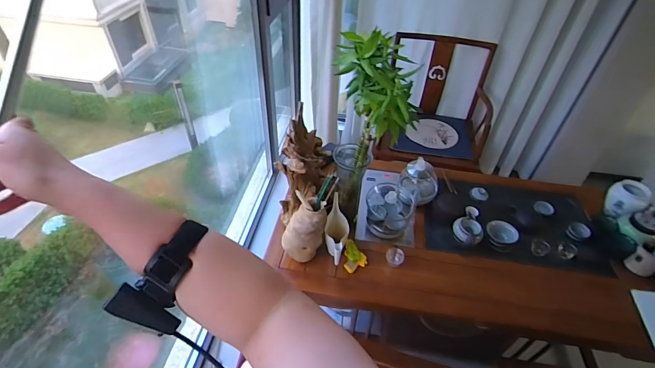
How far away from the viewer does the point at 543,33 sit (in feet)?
5.81

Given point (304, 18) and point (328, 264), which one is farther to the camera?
point (304, 18)

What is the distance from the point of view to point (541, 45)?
5.841 feet

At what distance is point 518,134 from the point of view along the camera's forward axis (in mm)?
2047

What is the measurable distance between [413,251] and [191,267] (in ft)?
3.12

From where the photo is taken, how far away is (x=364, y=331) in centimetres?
145.3

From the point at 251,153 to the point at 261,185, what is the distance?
30.0 centimetres

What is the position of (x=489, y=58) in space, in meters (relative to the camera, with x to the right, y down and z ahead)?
(0.832, -0.649, 1.807)

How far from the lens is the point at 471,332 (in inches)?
50.73

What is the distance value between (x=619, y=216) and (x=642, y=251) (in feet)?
0.58

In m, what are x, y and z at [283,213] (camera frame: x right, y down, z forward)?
(-0.143, 0.097, 1.153)

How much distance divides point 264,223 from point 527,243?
3.931ft

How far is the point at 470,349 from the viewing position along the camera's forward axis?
1.31 meters

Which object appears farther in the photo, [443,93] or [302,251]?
[443,93]

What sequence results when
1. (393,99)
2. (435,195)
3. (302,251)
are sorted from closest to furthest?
(393,99), (302,251), (435,195)

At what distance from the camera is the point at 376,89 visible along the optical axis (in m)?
0.88

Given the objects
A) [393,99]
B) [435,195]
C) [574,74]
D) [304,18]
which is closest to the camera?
[393,99]

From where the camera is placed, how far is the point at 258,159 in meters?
2.19

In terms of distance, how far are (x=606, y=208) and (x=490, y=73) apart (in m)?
1.06

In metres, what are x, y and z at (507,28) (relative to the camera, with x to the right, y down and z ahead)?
(0.944, -0.818, 1.838)

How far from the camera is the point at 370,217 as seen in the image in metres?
1.19

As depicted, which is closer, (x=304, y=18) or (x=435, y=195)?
(x=435, y=195)

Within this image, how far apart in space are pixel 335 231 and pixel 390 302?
0.28m
